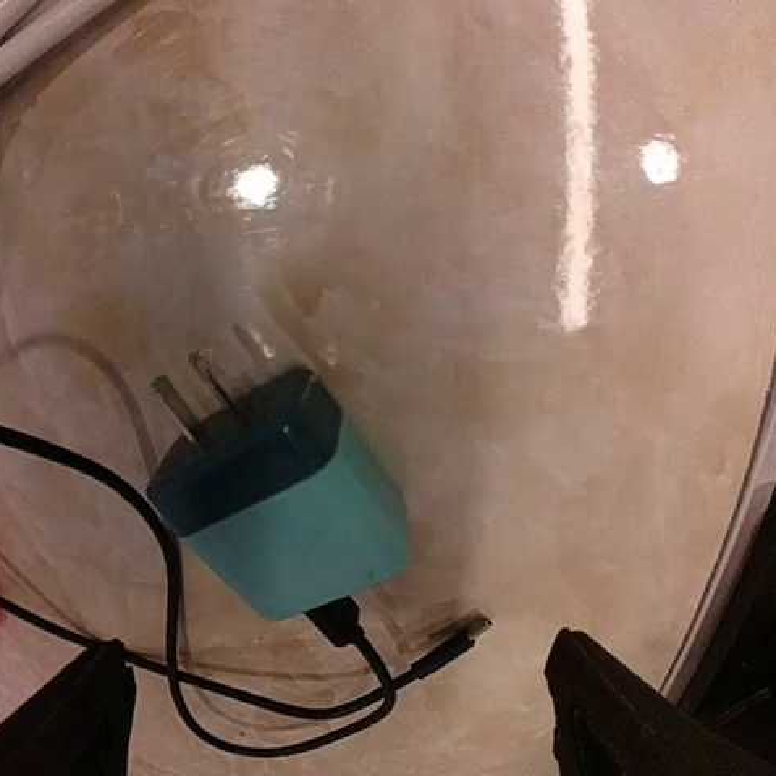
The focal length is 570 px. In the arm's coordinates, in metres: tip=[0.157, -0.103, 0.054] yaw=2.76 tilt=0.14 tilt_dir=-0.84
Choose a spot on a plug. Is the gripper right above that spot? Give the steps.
Plug: pixel (269, 485)
Where the gripper would land: (349, 587)
Offset right in the image ≈ -0.015 m
Offset up in the image ≈ 0.025 m
Image right, in the arm's axes = (cos(yaw), sin(yaw)) = (cos(2.76), sin(2.76)) = (-0.928, 0.372)
Image up, in the arm's axes = (-sin(yaw), cos(yaw)) = (-0.372, -0.928)
Move = offset right × image right + offset up × image up = -0.015 × (-0.928, 0.372) + 0.025 × (-0.372, -0.928) = (0.005, -0.029) m
Target = tip + move = (0.157, -0.103) + (0.005, -0.029) = (0.162, -0.132) m
Distance to move = √(0.005² + (-0.029)²) = 0.029 m
Lined up (within 0.02 m)? 0.029 ≥ 0.02, so no
